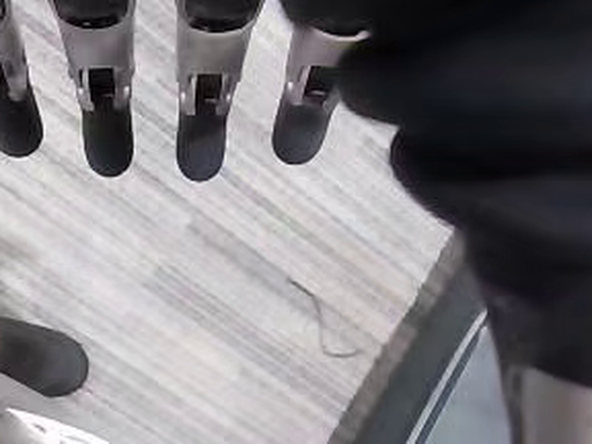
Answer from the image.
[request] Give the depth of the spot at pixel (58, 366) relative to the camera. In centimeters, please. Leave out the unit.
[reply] 51.7
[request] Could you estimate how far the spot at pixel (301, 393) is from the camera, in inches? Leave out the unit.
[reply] 24.8
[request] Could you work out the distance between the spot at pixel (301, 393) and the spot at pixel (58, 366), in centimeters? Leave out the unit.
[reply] 24.7
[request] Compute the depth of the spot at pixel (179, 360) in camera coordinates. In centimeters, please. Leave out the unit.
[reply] 58.1
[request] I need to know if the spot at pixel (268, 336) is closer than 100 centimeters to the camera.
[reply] yes
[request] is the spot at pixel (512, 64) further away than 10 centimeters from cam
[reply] no
